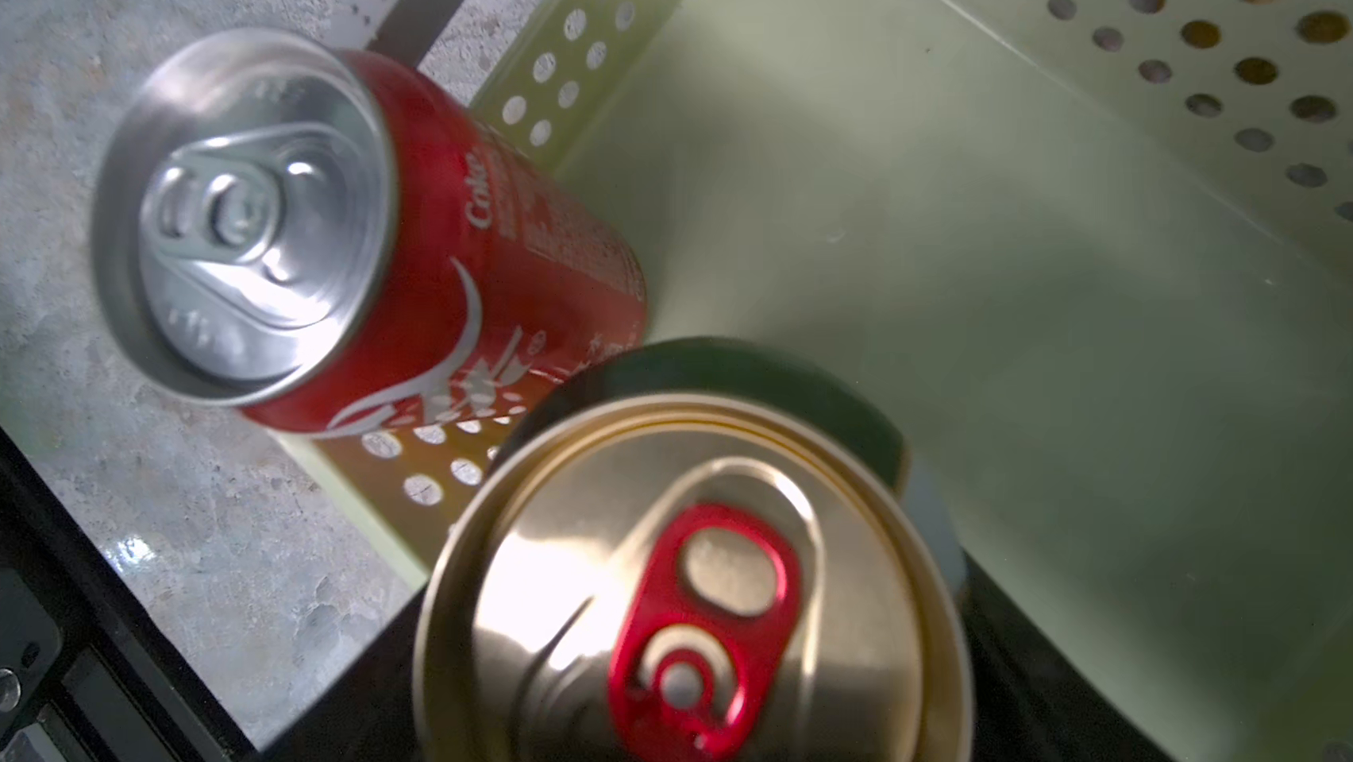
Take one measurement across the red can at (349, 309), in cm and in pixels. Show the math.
Actual size ≈ 5.8 cm
Endpoints: (303, 435), (433, 82)
Apparent size = √((433 - 303)² + (435 - 82)²) = 376 px
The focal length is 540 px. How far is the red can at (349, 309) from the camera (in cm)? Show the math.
Distance = focal length · actual size / apparent size = 540 · 5.8 / 376 = 8.3 cm
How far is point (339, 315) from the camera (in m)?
0.078
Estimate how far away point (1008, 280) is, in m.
0.167
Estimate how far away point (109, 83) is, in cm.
23.3
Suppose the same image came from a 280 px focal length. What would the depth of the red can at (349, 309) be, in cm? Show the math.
Distance = focal length · actual size / apparent size = 280 · 5.8 / 376 = 4.3 cm
